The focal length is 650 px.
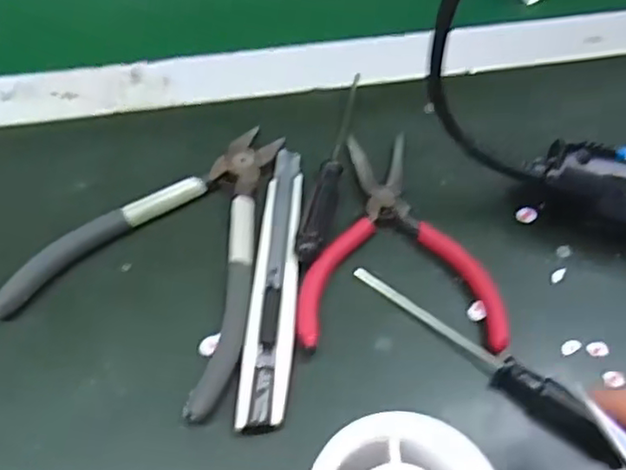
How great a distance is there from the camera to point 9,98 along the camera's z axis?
0.35m

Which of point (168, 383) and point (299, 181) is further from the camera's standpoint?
point (299, 181)

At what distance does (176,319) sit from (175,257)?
3.0 centimetres

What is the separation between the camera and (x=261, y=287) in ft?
0.95

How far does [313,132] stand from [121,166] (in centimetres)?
10.0

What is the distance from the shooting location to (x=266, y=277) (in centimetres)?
29.4

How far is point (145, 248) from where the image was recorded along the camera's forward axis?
30.5 centimetres

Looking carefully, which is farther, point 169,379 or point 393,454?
point 169,379

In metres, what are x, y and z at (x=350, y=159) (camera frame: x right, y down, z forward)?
(0.019, -0.039, 0.337)

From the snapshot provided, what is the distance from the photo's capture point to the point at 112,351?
27.7 cm

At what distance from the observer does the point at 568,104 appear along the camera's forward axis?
37.5 centimetres

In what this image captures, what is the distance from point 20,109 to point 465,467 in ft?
0.93

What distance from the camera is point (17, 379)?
26.5cm

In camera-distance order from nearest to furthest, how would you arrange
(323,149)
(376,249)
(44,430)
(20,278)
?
(44,430) < (20,278) < (376,249) < (323,149)

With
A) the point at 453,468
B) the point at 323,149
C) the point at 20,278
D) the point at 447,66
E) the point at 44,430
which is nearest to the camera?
the point at 453,468

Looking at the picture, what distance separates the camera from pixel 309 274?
292mm

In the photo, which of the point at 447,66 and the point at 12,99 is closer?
the point at 12,99

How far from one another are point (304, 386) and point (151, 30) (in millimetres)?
537

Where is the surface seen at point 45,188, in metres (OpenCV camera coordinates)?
(-0.128, -0.022, 0.314)

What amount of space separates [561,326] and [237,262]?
15.0 cm

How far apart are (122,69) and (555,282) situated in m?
0.26

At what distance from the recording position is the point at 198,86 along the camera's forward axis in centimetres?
36.7

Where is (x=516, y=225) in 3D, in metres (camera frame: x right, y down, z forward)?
(0.102, -0.005, 0.330)
